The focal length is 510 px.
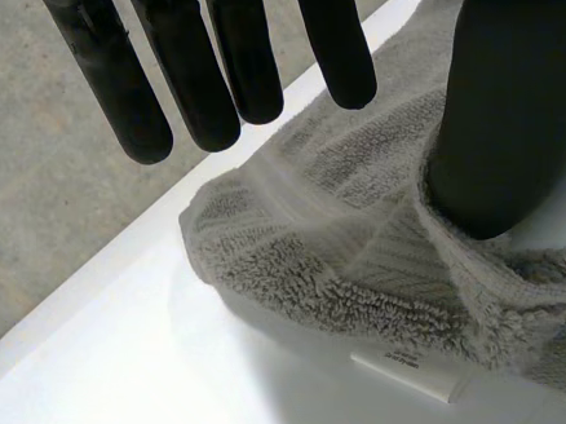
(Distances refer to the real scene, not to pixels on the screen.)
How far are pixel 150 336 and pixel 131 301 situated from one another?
0.081m

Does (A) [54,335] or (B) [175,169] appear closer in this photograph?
(A) [54,335]

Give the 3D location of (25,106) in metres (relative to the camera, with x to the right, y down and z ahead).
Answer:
(-0.283, -0.117, 0.562)

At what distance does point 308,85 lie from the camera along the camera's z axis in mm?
593

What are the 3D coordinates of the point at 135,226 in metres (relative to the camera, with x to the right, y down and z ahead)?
(-0.171, 0.016, 0.598)

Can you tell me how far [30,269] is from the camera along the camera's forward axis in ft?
1.982

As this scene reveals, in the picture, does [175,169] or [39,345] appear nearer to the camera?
[39,345]

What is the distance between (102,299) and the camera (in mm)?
474

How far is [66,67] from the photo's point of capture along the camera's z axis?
565 millimetres

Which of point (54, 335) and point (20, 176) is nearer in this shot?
point (54, 335)

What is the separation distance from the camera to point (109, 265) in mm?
549

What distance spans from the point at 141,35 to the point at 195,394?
0.442m

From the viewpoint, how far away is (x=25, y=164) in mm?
576

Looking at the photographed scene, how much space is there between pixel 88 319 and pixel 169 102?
0.894ft

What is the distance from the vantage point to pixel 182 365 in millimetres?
299

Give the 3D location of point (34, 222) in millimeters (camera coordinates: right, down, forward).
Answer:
(-284, 12, 593)

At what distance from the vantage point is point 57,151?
58.3cm

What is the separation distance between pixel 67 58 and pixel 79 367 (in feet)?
1.135

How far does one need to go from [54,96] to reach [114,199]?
134 mm

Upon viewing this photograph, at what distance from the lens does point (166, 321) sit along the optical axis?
0.355m

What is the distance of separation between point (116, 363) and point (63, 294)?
26.0 centimetres
